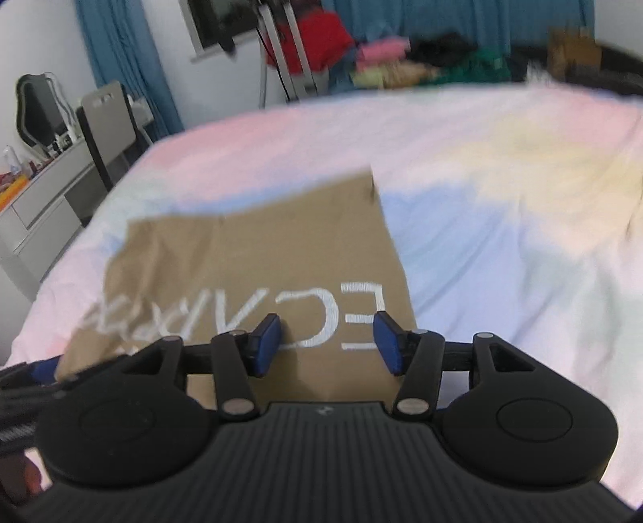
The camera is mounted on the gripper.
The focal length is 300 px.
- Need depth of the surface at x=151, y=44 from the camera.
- 1.222 m
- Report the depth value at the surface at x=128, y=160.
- 1.460 m
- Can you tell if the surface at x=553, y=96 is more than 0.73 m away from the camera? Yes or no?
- no
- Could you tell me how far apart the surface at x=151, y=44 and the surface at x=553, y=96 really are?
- 1.923 m
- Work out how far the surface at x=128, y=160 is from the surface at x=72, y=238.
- 0.748 m
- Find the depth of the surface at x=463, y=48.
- 0.953 m
